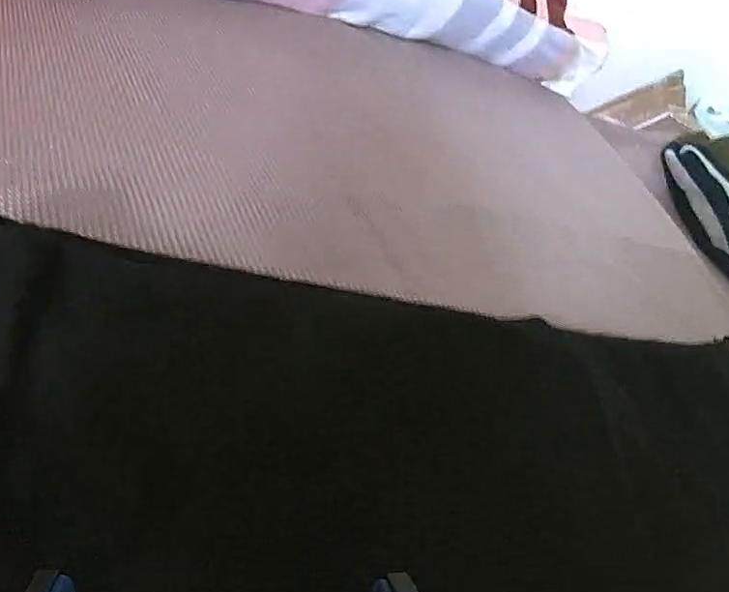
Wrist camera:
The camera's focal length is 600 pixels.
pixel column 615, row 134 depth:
76.0 centimetres
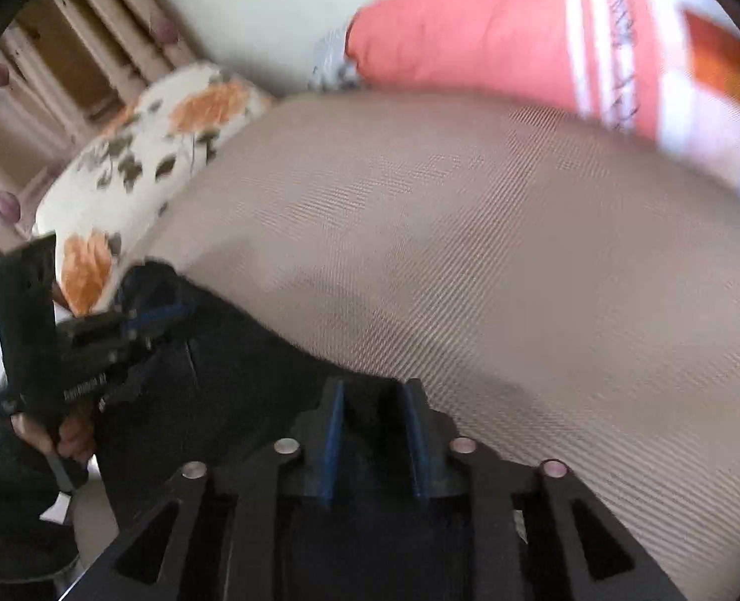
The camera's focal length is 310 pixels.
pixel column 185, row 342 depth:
19.7 centimetres
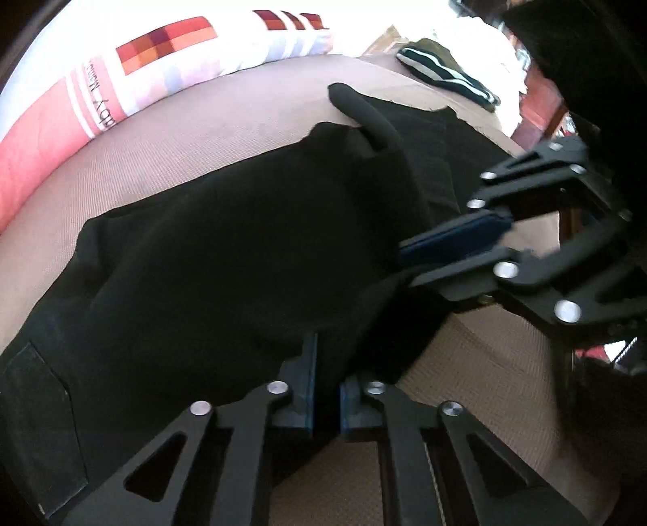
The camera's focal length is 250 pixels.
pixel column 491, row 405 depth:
12.2 centimetres
